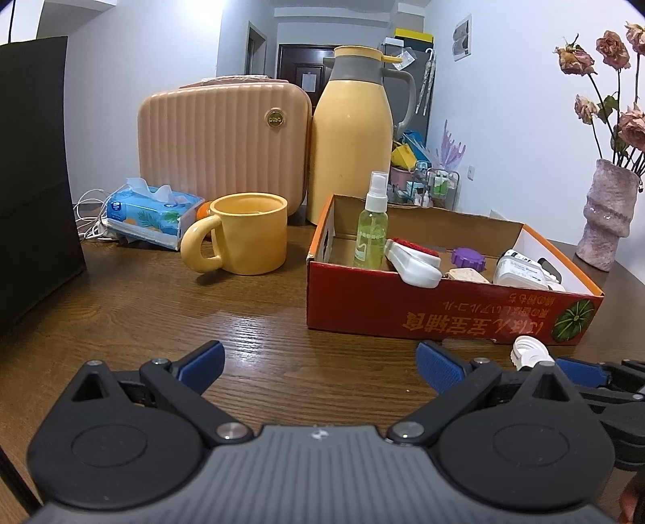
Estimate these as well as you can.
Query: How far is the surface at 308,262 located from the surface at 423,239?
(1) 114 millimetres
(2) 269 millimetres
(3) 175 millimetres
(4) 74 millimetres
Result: 2
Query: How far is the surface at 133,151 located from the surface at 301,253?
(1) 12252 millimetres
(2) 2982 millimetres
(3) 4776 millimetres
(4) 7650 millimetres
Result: 2
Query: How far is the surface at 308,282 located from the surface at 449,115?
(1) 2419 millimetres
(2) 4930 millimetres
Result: 1
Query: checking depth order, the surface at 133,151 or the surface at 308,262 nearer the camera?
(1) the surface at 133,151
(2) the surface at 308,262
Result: 2
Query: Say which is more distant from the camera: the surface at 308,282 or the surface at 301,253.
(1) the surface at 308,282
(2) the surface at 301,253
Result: 2
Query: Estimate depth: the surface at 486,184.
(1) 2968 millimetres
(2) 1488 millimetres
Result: 2
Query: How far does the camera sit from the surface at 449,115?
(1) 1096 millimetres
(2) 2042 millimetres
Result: 2
